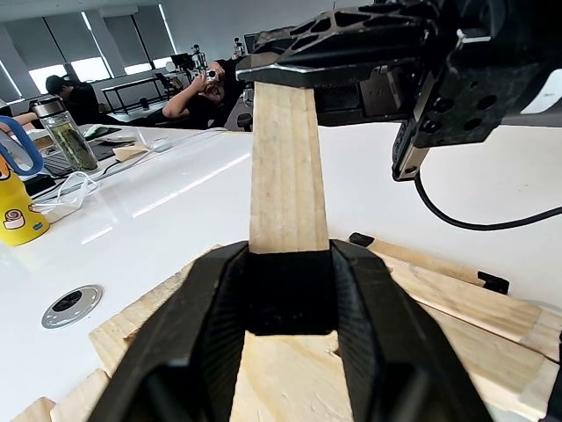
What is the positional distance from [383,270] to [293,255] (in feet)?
0.098

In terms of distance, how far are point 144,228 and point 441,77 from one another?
40.5 cm

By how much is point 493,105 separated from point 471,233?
18.5cm

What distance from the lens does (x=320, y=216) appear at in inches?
3.76

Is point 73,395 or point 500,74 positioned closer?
point 500,74

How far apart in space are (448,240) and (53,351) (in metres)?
0.381

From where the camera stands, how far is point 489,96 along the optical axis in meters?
0.109

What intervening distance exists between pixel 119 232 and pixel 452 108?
434 millimetres

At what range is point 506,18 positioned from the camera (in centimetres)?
9.3

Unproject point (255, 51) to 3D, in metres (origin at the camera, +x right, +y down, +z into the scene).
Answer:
(-0.015, -0.088, 0.132)

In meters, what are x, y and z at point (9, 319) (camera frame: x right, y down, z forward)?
(-0.303, 0.097, 0.285)

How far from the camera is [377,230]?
0.955ft

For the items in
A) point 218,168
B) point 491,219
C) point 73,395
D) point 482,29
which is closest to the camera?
point 482,29

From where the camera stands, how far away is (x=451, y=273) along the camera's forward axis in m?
0.216

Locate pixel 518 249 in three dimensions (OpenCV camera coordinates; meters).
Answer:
(0.204, 0.017, 0.234)

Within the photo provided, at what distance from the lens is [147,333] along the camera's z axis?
0.187ft

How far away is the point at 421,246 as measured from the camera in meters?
0.259

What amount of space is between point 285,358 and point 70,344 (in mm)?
209

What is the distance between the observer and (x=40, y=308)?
0.291m

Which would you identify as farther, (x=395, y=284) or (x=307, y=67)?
(x=307, y=67)

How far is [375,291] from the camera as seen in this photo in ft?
0.210

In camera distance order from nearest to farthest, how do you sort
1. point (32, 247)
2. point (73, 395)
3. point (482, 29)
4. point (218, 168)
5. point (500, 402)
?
point (482, 29) < point (500, 402) < point (73, 395) < point (32, 247) < point (218, 168)

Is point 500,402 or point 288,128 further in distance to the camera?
point 500,402
